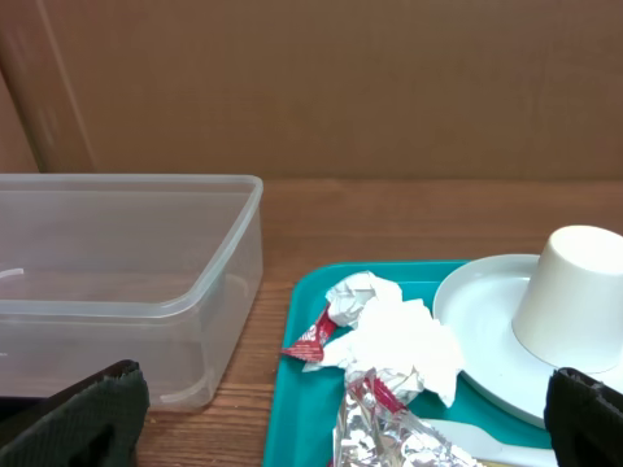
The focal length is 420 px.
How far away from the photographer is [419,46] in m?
0.517

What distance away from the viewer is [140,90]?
0.608 meters

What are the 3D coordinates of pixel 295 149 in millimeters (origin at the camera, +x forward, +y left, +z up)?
(613, 22, 121)

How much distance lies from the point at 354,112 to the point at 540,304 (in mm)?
373

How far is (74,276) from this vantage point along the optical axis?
0.445 m

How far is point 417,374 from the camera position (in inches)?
9.86

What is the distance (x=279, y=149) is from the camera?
617 mm

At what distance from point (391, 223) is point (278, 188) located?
0.599 ft

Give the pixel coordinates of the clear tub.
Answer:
(88, 278)

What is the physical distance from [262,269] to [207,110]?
0.988ft

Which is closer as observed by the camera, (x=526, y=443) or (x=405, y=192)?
(x=526, y=443)

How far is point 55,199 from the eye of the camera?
16.81 inches

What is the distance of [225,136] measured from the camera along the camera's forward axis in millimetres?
621

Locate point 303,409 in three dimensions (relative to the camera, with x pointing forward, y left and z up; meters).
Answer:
(0.282, 0.005, -0.117)

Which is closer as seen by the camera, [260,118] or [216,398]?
[216,398]

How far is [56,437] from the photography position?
7.1cm

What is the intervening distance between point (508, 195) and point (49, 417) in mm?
564

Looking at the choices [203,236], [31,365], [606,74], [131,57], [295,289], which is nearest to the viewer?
[31,365]
